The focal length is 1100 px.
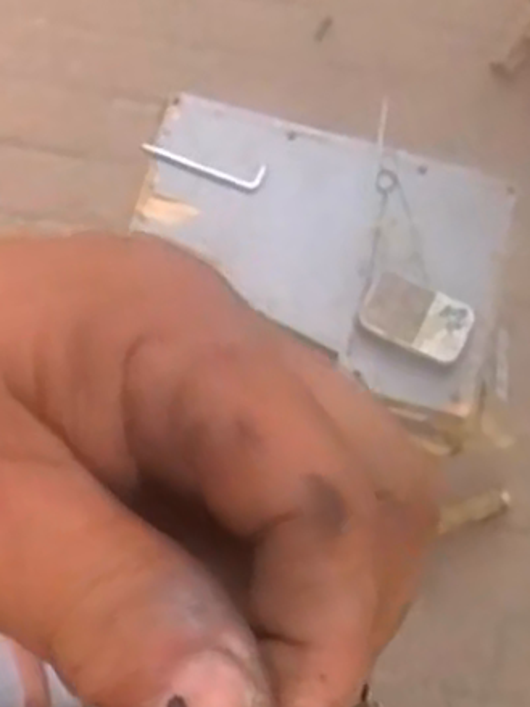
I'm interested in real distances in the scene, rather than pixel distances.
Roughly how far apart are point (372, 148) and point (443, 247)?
12.0 centimetres

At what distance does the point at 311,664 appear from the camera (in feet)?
0.547

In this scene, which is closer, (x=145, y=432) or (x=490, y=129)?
(x=145, y=432)

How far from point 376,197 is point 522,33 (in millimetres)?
644

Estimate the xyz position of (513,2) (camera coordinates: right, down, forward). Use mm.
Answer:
(339, -480, 1498)

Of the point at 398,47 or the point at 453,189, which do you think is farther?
the point at 398,47

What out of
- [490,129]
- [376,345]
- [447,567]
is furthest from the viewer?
[490,129]

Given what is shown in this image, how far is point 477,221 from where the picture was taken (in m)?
0.967

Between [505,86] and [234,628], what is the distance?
1.428 m

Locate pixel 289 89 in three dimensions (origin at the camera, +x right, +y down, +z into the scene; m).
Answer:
(0.034, -0.365, 1.519)

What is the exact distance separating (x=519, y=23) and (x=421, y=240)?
668 mm

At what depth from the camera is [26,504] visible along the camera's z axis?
16.8 centimetres

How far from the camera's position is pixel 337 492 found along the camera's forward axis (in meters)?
0.167

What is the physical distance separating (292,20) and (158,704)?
57.63 inches

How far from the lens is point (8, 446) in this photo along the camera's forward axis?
0.170 m

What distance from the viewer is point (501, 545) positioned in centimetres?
132.9

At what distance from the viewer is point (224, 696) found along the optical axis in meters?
0.165

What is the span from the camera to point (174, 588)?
0.170 meters

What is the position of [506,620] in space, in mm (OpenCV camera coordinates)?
(282, 312, 1293)

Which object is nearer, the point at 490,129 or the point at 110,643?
the point at 110,643

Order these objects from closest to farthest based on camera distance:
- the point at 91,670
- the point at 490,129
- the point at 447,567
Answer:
the point at 91,670 < the point at 447,567 < the point at 490,129

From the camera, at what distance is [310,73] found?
4.990ft

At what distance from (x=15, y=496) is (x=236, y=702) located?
0.045m
